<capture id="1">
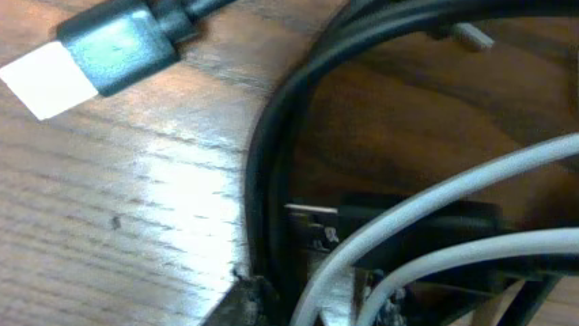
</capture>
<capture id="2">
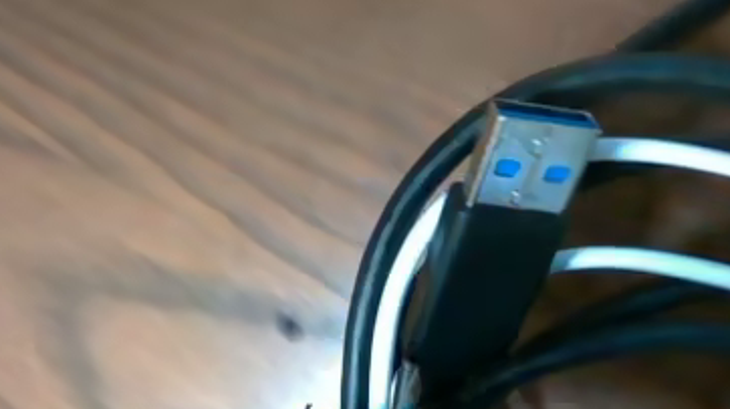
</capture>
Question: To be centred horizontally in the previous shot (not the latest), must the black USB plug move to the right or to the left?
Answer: Right

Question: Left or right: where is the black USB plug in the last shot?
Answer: Right

